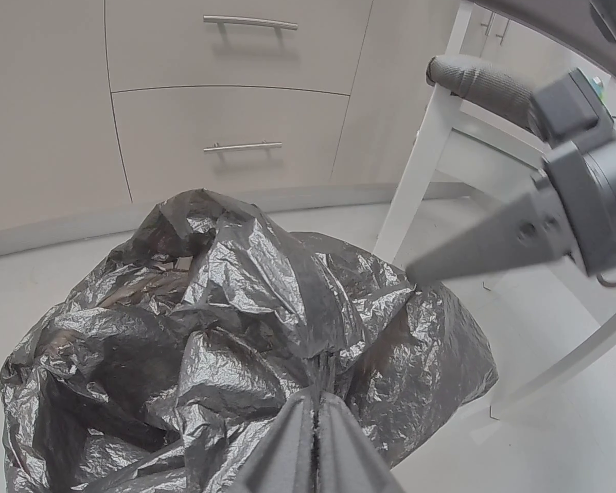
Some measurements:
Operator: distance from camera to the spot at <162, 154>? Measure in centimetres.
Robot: 44.9 centimetres
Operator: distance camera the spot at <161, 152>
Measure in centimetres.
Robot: 44.6 centimetres
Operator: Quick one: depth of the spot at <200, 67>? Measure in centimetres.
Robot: 37.7 centimetres
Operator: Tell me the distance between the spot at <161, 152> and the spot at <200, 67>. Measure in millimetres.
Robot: 168 millimetres
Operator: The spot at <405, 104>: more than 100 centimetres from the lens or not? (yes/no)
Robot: no
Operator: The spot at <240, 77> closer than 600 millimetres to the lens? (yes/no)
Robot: yes
